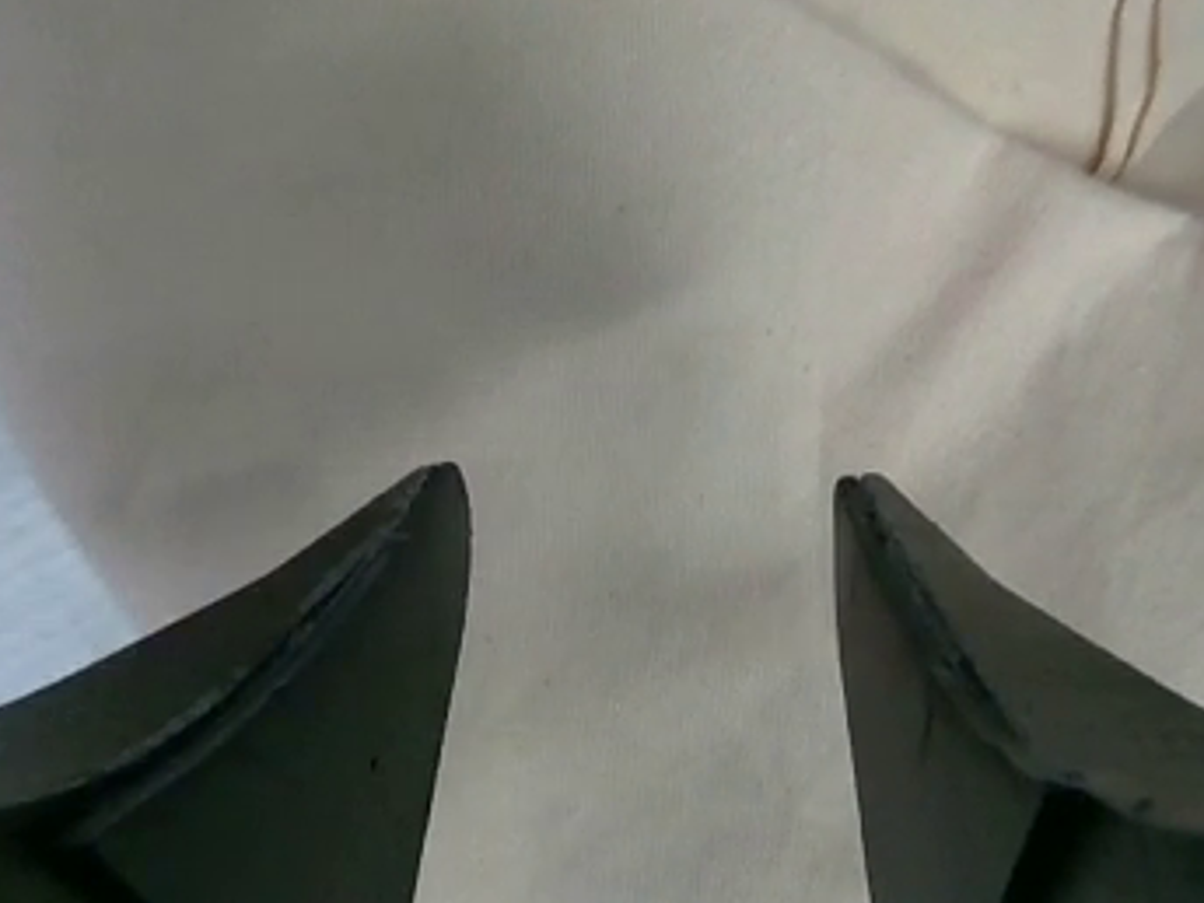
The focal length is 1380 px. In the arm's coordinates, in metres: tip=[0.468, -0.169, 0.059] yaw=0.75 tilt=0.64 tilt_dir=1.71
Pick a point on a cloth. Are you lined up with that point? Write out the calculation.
Cloth: at (400, 8)
Going straight down, the gripper lands at: (551, 369)
Offset right in the image ≈ -0.017 m
Offset up in the image ≈ 0.048 m
Image right, in the arm's axes = (cos(yaw), sin(yaw)) = (cos(0.75), sin(0.75)) = (0.732, 0.682)
Image up, in the arm's axes = (-sin(yaw), cos(yaw)) = (-0.682, 0.732)
Move = offset right * image right + offset up * image up = -0.017 * (0.732, 0.682) + 0.048 * (-0.682, 0.732) = (-0.045, 0.024) m
Goal = tip + move = (0.468, -0.169) + (-0.045, 0.024) = (0.423, -0.145) m
Distance to move = sqrt((-0.045)^2 + 0.024^2) = 0.051 m
Lined up (within 0.02 m)? 0.051 >= 0.02, so no
